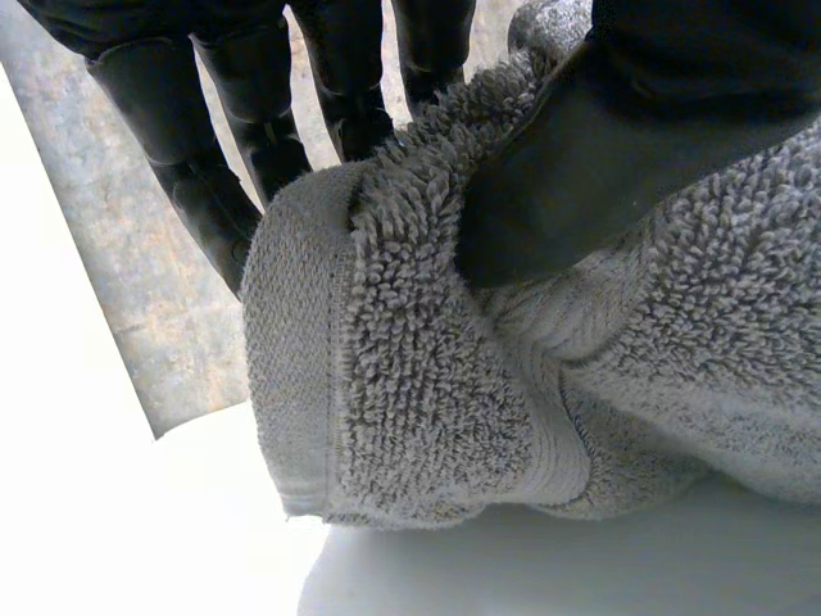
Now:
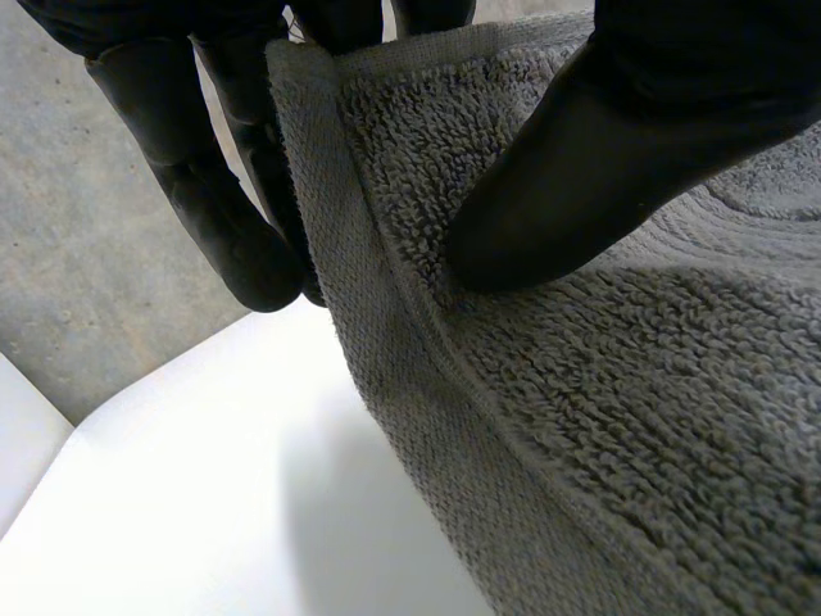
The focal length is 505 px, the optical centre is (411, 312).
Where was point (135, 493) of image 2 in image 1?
[207, 482]
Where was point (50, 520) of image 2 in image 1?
[147, 489]
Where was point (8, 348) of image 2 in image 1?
[131, 372]
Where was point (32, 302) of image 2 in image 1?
[156, 344]
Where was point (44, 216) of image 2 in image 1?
[183, 290]
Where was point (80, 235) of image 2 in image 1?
[201, 307]
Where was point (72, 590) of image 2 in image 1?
[168, 525]
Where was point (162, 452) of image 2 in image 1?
[226, 462]
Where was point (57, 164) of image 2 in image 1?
[202, 260]
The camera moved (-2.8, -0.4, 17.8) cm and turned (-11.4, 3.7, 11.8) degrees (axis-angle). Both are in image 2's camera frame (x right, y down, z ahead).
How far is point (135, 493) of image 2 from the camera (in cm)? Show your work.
Match in image 1: (207, 482)
Lens distortion: small
Without the rotation = (207, 482) rotated by (11.4, -3.7, -11.8) degrees = (209, 419)
Disparity in x = 209 - 135 = 74 px
Pixels from centre = 209 - 411 = -202 px
Depth = (focal length * move right - pixels from centre * move ahead) / disparity = (505 * (-2.8) - (-202) * 17.8) / 74 = (-1414 - (-3595.6)) / 74 = 2181.6 / 74 = 29.5 cm
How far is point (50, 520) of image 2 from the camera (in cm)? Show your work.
Match in image 1: (147, 489)
Lens distortion: small
Without the rotation = (147, 489) rotated by (11.4, -3.7, -11.8) degrees = (152, 438)
Disparity in x = 152 - 50 = 102 px
Pixels from centre = 152 - 411 = -259 px
Depth = (focal length * move right - pixels from centre * move ahead) / disparity = (505 * (-2.8) - (-259) * 17.8) / 102 = (-1414 - (-4610.2)) / 102 = 3196.2 / 102 = 31.3 cm
